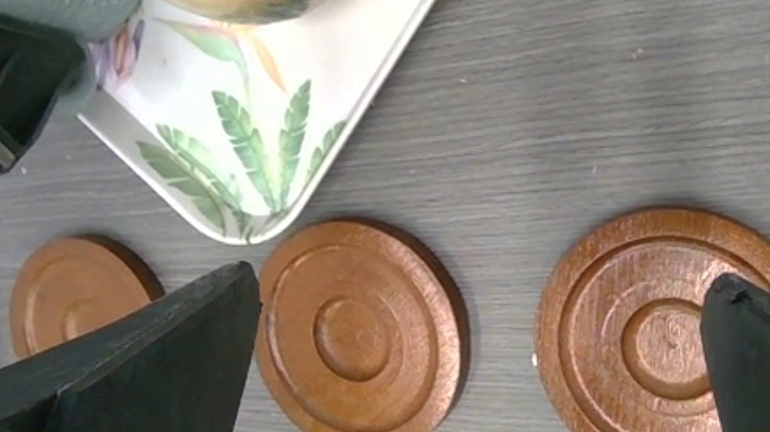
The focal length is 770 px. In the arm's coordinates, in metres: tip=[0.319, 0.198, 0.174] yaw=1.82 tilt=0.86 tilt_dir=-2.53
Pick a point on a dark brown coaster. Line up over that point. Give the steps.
Dark brown coaster: pixel (622, 365)
Going straight down, the gripper lands at: (633, 212)
Error right in the picture ≈ -0.004 m
Error up in the picture ≈ -0.061 m
Picture right, in the arm's axes = (cos(yaw), sin(yaw)) = (cos(1.82), sin(1.82)) = (-0.247, 0.969)
Picture up, in the arm's axes = (-sin(yaw), cos(yaw)) = (-0.969, -0.247)
Move = error right · picture right + error up · picture up = -0.004 · (-0.247, 0.969) + (-0.061) · (-0.969, -0.247) = (0.060, 0.011) m
Goal = tip + move = (0.319, 0.198) + (0.060, 0.011) = (0.379, 0.209) m
Distance to move = √(0.060² + 0.011²) = 0.061 m
Lined up before the move (within 0.02 m)? 0.061 ≥ 0.02, so no
